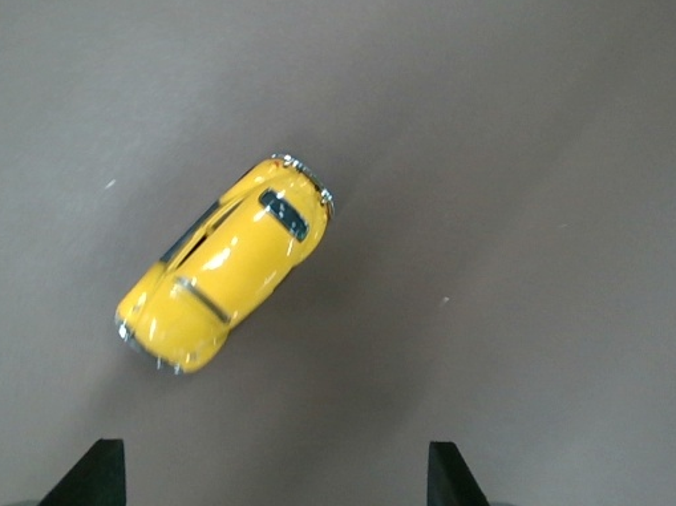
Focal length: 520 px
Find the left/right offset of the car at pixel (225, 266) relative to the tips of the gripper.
2.4 centimetres to the left, roughly.
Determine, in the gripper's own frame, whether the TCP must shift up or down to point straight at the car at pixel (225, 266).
It's up in the gripper's frame.
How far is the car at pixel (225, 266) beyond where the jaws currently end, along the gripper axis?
4.7 centimetres ahead.
